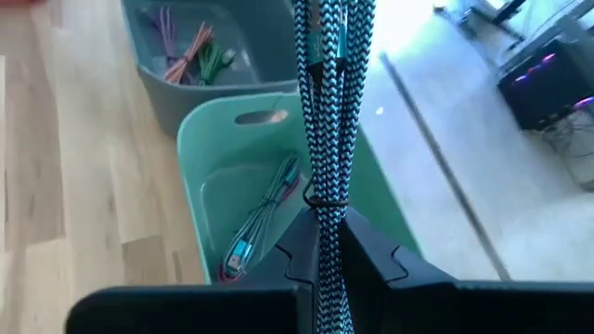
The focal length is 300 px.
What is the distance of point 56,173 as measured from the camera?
11.85 inches

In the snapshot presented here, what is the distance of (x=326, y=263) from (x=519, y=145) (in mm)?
2627

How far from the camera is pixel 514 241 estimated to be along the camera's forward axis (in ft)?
5.72

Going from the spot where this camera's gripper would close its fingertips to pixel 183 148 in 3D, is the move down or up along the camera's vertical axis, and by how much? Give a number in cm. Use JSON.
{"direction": "up", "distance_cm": 3.4}

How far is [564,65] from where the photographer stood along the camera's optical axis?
202.3cm

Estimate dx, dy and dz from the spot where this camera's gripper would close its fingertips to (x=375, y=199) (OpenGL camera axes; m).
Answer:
(0.064, -0.016, -0.202)

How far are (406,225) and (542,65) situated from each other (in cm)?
260.1

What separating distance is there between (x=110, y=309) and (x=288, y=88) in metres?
0.29

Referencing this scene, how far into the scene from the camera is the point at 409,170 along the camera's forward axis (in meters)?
1.72

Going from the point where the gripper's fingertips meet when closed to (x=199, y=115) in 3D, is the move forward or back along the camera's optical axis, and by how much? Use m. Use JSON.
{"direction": "forward", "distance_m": 0.149}

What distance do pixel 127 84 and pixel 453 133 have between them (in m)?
2.02

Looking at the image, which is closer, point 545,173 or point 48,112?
point 48,112

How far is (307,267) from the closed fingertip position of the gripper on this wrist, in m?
0.05

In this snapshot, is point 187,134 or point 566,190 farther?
point 566,190

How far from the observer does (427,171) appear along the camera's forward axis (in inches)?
69.67

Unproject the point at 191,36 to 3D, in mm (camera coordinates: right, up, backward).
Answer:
(-163, 190, -435)

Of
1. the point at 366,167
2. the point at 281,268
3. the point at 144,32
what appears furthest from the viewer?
the point at 144,32

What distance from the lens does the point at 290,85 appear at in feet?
1.00

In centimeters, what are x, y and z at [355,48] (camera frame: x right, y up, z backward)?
(1.6, 3.6, -9.0)

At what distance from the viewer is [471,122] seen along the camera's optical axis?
83.01 inches

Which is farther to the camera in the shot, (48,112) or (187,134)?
(48,112)

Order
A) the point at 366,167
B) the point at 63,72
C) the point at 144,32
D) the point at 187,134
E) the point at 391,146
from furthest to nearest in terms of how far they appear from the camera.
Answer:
the point at 391,146 → the point at 144,32 → the point at 63,72 → the point at 366,167 → the point at 187,134

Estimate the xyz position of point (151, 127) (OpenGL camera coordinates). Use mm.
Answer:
(-182, 47, -359)

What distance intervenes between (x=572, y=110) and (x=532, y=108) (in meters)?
0.23

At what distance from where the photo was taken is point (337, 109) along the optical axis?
93mm

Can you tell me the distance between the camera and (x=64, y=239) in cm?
27.8

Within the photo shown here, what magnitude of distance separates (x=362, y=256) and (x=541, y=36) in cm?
301.2
